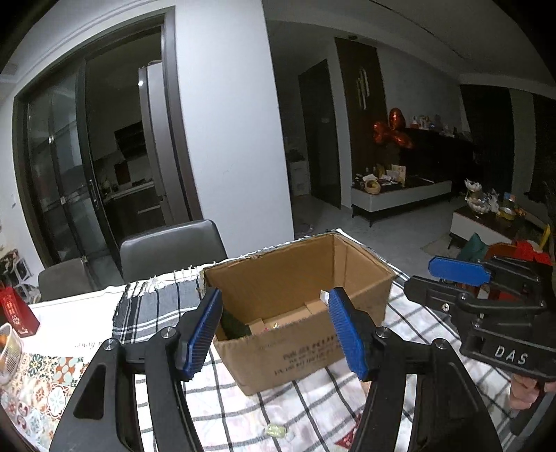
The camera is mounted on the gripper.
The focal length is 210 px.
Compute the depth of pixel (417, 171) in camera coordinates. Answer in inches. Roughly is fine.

Roughly 95 inches.

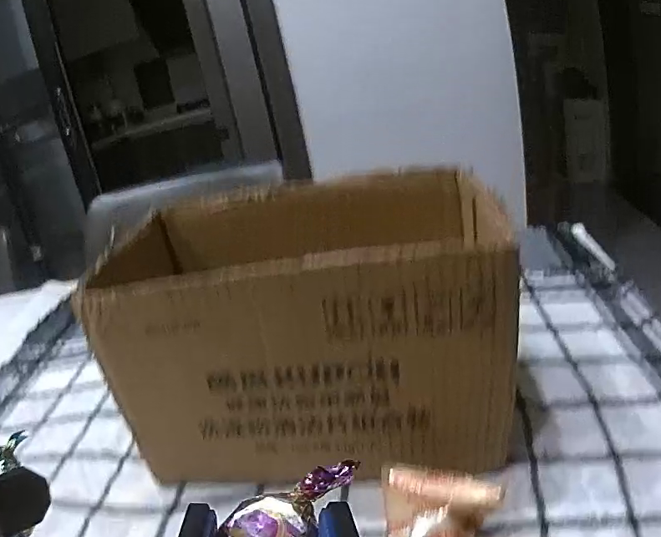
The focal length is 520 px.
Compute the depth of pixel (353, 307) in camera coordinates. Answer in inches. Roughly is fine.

Roughly 9 inches.

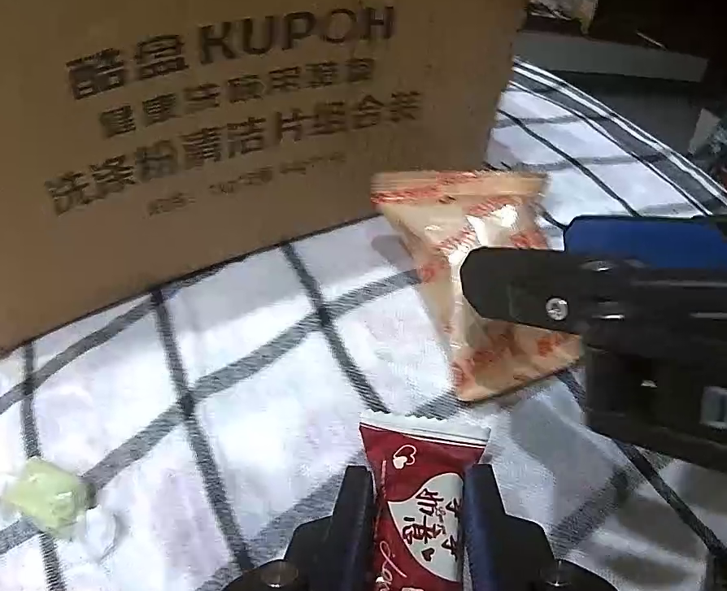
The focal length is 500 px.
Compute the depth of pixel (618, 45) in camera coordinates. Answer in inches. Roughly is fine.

Roughly 85 inches.

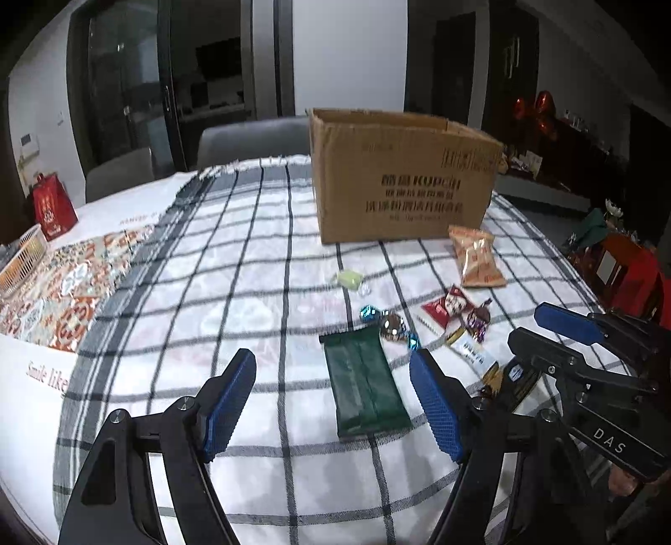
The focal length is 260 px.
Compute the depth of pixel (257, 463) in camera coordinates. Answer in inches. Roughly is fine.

Roughly 6 inches.

